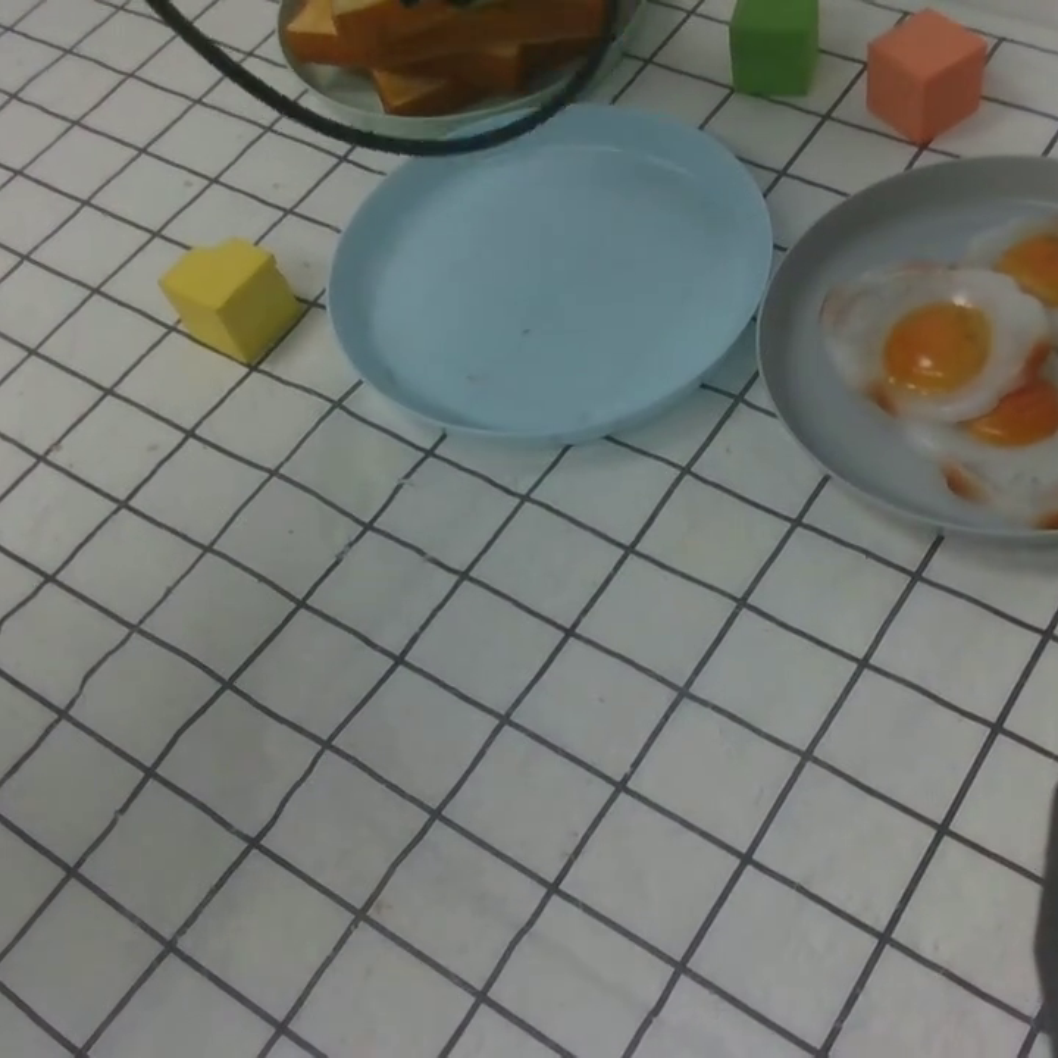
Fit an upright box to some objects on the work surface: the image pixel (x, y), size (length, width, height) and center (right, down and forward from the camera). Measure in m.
- yellow block: [232, 296], [0.039, 0.038, 0.036], [-0.124, -0.095, 0.575] m

